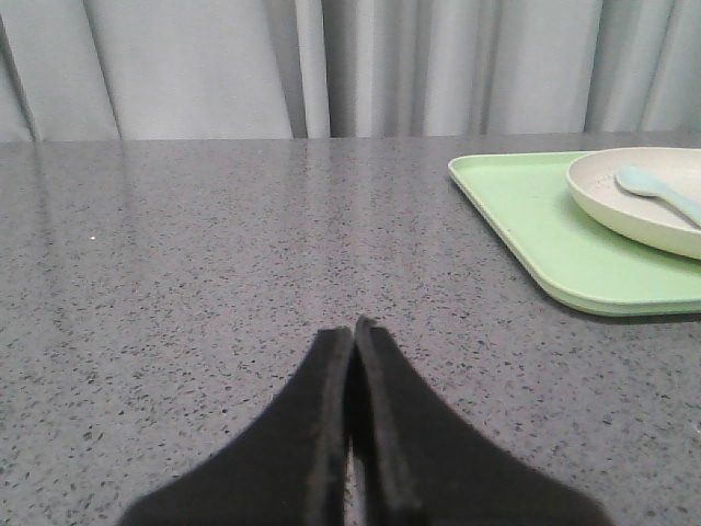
the surface at (502, 205) depth from viewpoint (millimeters) ... 420
the surface at (219, 429) distance from viewpoint (millimeters) ... 209
distant one of the surface at (486, 254), the surface at (645, 82) ... surface at (645, 82)
nearer of the surface at (398, 308) and the surface at (90, 126) ... surface at (398, 308)
est. distance the surface at (645, 82) to the surface at (486, 254) (millimeters) ... 444
the surface at (353, 356) range from camera (millimeters) ... 110
